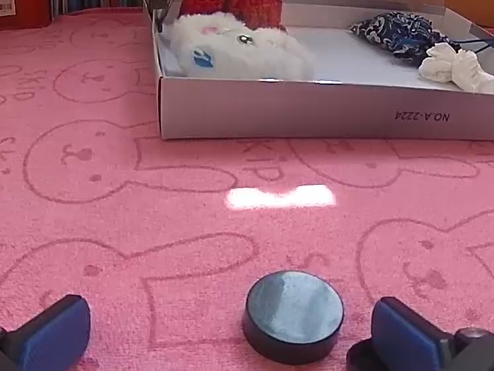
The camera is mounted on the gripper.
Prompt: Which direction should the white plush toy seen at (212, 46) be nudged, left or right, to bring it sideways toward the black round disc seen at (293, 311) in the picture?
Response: right

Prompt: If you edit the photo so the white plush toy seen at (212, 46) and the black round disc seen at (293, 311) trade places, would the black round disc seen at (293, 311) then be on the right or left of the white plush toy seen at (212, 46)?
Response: left

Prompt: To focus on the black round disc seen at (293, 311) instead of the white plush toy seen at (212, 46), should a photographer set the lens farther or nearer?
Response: nearer

